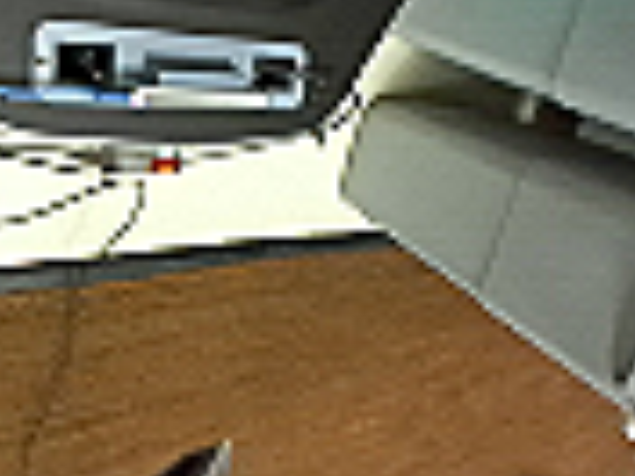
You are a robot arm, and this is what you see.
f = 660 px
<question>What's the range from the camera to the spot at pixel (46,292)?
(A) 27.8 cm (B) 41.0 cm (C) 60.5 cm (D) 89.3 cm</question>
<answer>(D) 89.3 cm</answer>
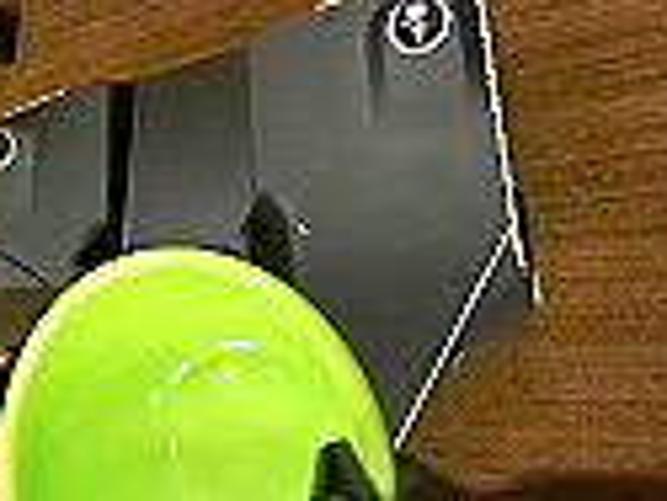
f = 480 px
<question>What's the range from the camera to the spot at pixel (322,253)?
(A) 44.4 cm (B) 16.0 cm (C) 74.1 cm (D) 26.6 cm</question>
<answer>(A) 44.4 cm</answer>
